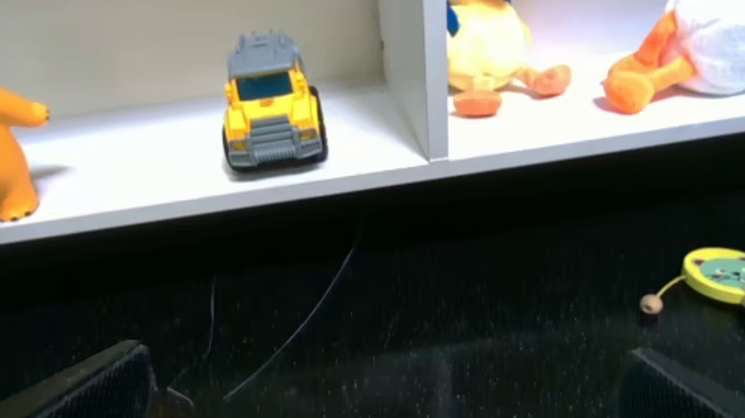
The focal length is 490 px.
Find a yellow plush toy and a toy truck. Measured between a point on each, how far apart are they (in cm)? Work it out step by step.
Yellow plush toy: pixel (488, 35), depth: about 34.9 cm
Toy truck: pixel (273, 133), depth: about 28.8 cm
Gap in the image plane: about 16.6 cm
Depth gap = 34.9 - 28.8 = 6.1 cm
Total distance = sqrt(gap in the image plane^2 + depth gap^2) = sqrt(16.6^2 + 6.1^2) = 17.7 cm
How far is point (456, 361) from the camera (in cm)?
29.0
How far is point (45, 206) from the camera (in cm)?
30.7
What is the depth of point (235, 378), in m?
0.296
